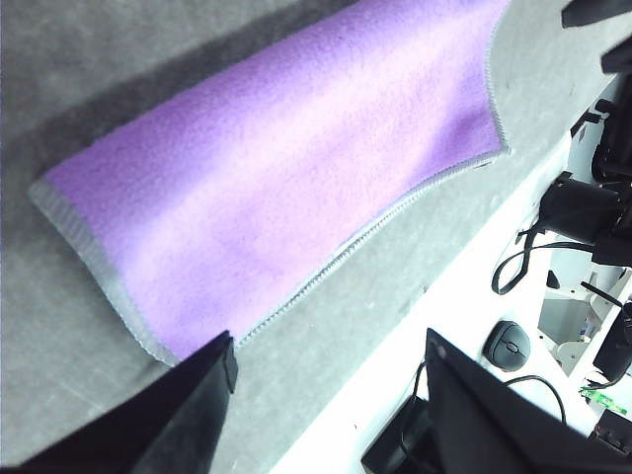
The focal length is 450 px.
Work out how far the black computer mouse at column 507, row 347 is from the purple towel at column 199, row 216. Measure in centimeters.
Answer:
51
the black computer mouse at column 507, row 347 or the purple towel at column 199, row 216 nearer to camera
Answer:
purple towel
